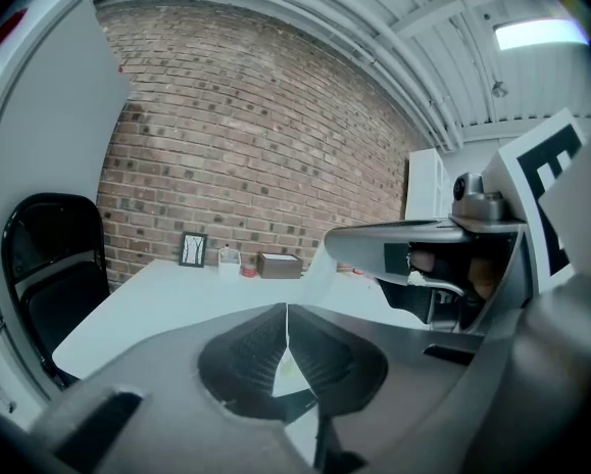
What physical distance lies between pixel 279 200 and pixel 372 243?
2.355 feet

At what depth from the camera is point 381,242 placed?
3.42 inches

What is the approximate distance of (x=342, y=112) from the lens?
865 millimetres

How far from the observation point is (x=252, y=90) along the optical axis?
1.943ft

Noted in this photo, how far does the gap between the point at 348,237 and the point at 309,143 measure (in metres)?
0.870

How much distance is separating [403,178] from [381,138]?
478mm

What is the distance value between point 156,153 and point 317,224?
90.3 cm

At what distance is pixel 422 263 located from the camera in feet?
0.235

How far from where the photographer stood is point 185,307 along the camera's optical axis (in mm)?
338

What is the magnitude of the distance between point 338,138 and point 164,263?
1188 millimetres

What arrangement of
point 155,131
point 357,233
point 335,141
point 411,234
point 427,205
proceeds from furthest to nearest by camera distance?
1. point 427,205
2. point 335,141
3. point 155,131
4. point 357,233
5. point 411,234

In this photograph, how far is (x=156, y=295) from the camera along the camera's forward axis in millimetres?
331

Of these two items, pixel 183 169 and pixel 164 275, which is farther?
pixel 183 169

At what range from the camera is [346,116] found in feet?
2.904

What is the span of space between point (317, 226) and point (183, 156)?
786mm

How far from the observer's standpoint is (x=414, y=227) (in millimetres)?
77

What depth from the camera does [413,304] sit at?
0.356 feet

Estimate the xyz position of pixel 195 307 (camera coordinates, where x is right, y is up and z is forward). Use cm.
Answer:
(-26.8, -19.8, 35.2)

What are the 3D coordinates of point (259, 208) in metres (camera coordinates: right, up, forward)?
(-0.175, 0.138, 0.733)

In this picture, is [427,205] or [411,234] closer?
[411,234]

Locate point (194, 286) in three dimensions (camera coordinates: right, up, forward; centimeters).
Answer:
(-34.0, -17.3, 45.2)

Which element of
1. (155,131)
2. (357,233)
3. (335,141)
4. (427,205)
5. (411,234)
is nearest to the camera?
(411,234)
